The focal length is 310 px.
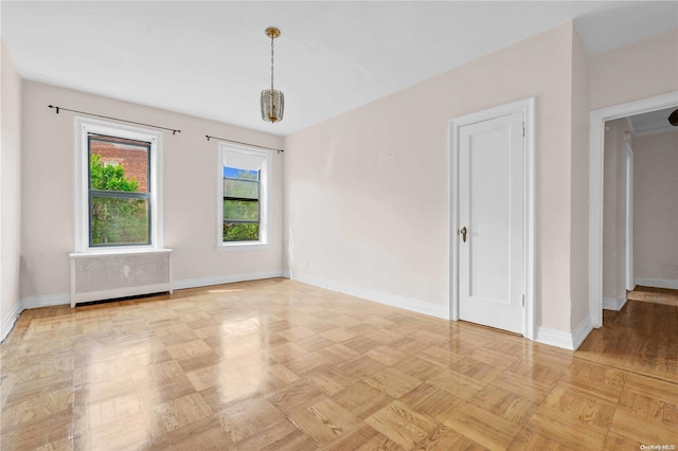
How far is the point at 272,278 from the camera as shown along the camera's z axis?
593 centimetres

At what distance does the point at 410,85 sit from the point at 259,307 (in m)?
3.34

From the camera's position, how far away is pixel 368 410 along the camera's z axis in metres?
1.78

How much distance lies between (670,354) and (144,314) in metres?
5.01

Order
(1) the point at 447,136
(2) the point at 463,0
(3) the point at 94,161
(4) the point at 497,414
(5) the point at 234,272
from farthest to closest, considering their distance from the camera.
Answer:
(5) the point at 234,272, (3) the point at 94,161, (1) the point at 447,136, (2) the point at 463,0, (4) the point at 497,414

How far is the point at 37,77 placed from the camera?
3750 millimetres

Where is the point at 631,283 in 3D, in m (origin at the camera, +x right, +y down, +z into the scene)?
(4.77, 0.94, 5.12)

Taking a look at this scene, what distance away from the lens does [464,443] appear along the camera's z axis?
4.95 feet

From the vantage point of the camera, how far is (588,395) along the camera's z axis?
1.93 meters

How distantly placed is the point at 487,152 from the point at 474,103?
1.84 feet

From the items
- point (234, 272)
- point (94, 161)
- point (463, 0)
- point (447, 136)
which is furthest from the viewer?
point (234, 272)

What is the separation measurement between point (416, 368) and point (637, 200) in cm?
571

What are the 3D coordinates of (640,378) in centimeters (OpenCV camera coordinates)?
(204, 104, 213)

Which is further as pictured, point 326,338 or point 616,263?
point 616,263

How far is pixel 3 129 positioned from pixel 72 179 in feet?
3.86

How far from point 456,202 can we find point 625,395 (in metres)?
2.02

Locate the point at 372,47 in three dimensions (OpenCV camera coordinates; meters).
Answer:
(0.32, -1.74, 3.07)

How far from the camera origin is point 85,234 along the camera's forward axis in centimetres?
422

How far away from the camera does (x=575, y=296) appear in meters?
2.77

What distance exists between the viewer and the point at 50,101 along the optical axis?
3.95m

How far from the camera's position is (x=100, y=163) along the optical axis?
4.50m

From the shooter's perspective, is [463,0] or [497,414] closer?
[497,414]

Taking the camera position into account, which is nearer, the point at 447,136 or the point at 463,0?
the point at 463,0
